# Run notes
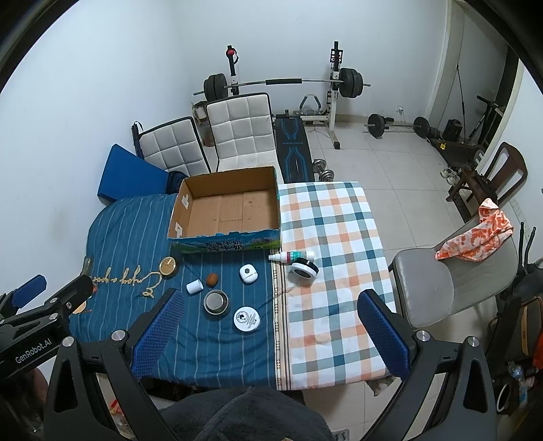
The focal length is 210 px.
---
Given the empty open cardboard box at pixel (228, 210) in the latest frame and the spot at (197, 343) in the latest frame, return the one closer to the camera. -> the spot at (197, 343) in the latest frame
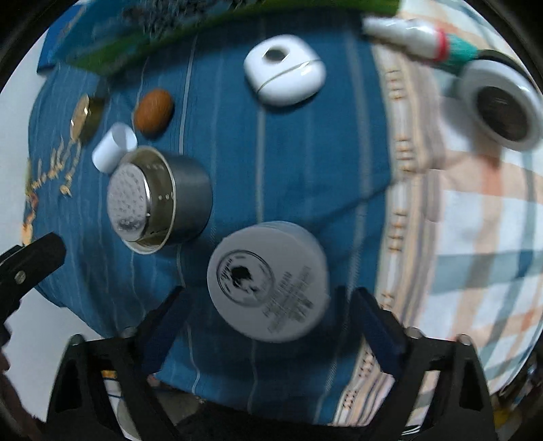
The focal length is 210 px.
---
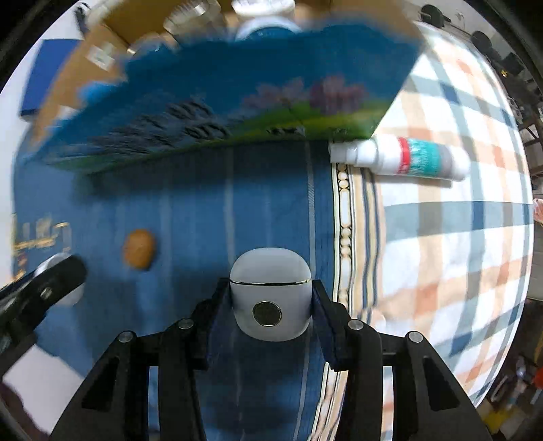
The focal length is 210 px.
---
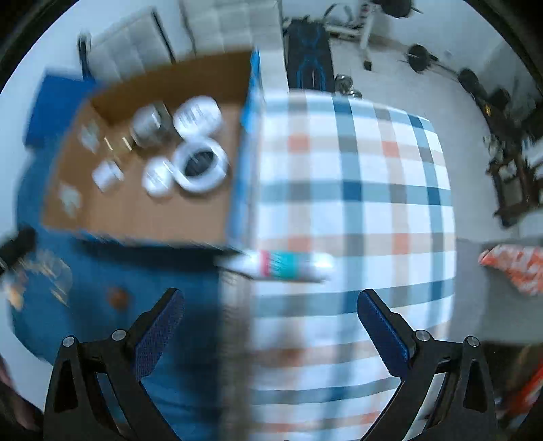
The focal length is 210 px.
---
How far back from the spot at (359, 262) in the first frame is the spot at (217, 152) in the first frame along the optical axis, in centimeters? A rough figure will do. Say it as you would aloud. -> seventy-three centimetres
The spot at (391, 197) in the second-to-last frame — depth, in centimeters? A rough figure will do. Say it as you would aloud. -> fourteen centimetres
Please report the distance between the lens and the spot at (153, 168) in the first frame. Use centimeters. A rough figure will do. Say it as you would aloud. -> one hundred six centimetres
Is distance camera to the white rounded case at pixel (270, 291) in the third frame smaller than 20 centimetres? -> yes
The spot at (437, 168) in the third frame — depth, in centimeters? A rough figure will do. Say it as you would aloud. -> twelve centimetres
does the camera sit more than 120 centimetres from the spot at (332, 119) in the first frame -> yes
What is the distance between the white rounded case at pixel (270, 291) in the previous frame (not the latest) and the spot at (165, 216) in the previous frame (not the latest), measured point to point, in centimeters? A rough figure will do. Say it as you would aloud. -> twelve centimetres
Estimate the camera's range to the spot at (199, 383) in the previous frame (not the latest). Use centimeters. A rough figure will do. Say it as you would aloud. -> sixteen centimetres
